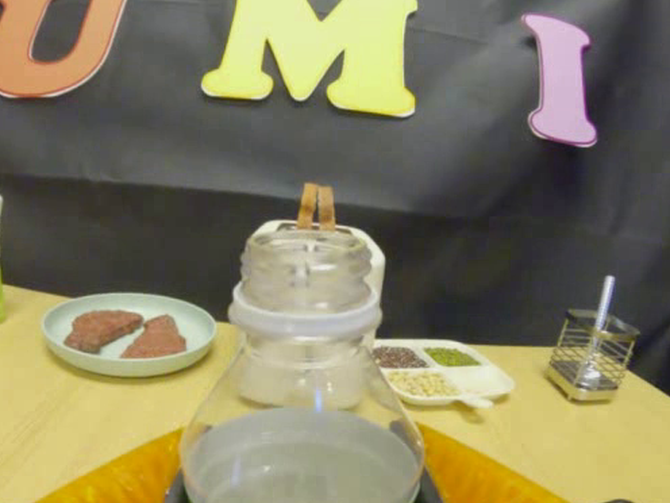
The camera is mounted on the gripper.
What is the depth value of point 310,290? 100 millimetres.
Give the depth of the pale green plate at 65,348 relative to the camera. 369 millimetres.
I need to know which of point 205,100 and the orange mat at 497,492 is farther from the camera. Point 205,100.
